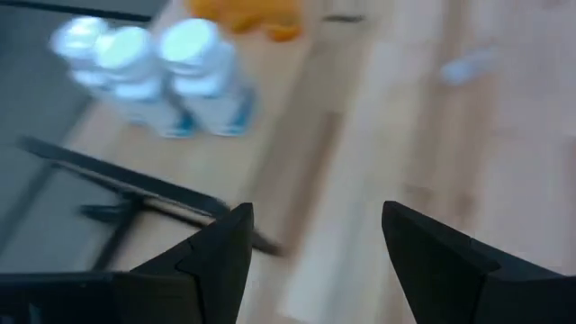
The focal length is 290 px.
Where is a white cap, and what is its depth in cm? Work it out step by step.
Pixel: (189, 49)
Opposite edges: (159, 46), (220, 46)
Apparent size = 220 - 159 = 61 px
Physical size ≈ 3.9 cm
Depth = focal length * physical size / apparent size = 290 * 3.9 / 61 = 18.5 cm
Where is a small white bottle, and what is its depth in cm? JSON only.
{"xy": [78, 36], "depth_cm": 20.7}
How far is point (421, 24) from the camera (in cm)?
45.8
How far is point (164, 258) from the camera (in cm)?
6.5
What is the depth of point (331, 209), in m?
0.36
